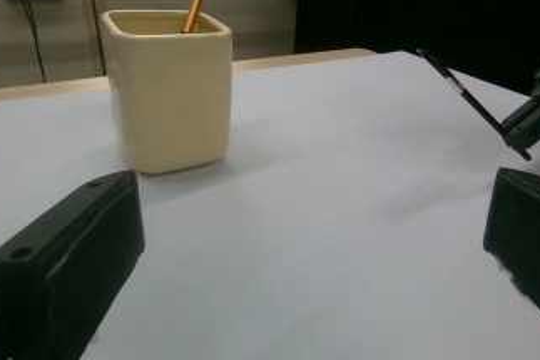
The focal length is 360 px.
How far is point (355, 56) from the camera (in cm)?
71.6
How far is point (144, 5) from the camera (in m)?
1.442
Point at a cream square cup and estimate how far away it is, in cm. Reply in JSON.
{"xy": [168, 66], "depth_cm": 24.2}
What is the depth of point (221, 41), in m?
0.255
